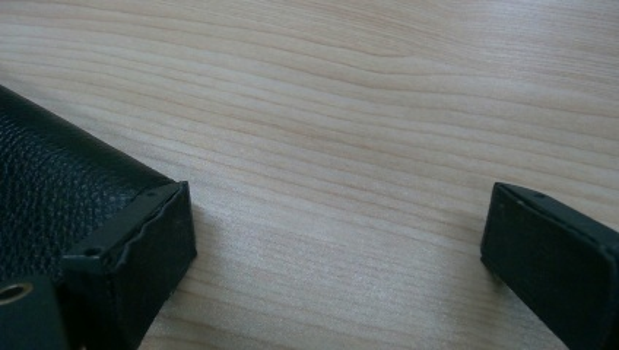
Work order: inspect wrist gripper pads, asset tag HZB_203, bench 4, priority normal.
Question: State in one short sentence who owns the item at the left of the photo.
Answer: The photo can't show who owns it, so I can't tell.

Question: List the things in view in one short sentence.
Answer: A black, leathery item lies on a pale wood-grain surface, with two dark gripper jaws at the edges.

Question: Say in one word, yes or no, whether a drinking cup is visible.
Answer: No

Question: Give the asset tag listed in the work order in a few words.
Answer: HZB_203

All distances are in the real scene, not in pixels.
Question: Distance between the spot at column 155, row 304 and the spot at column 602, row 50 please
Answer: roughly 190 millimetres

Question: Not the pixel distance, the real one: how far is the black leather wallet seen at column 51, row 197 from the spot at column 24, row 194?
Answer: roughly 7 millimetres

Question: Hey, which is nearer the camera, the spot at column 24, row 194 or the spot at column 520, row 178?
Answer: the spot at column 24, row 194

